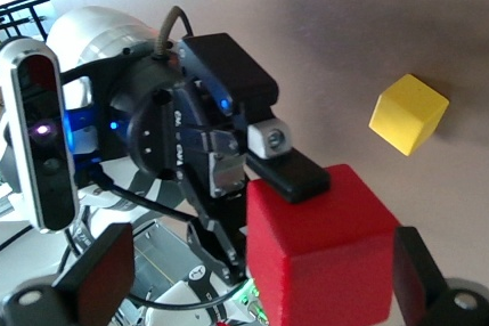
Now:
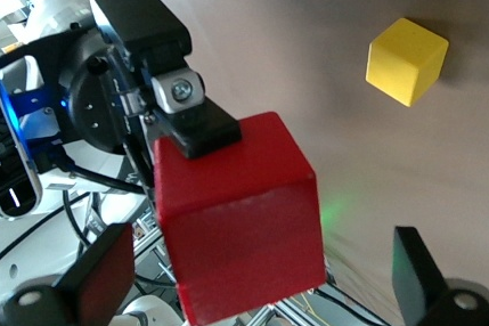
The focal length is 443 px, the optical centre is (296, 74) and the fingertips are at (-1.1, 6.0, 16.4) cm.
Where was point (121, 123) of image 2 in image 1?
[173, 151]
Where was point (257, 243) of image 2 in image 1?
[348, 285]
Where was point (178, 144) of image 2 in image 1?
[280, 188]
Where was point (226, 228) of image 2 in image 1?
[326, 270]
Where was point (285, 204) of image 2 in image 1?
[374, 253]
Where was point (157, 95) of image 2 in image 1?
[251, 140]
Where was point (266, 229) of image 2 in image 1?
[356, 273]
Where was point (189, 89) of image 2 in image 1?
[280, 138]
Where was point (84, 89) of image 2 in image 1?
[146, 116]
